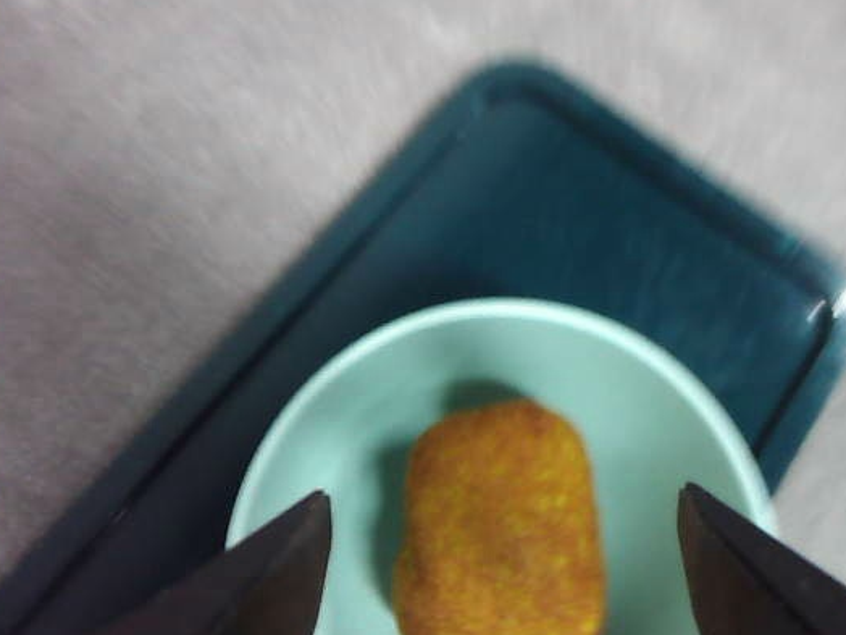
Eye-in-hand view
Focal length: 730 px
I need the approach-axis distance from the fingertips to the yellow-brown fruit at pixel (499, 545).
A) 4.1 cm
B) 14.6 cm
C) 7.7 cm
A) 4.1 cm
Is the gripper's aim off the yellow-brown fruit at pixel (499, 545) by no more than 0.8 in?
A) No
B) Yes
A) No
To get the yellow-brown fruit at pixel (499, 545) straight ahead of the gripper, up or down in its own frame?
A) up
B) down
B) down
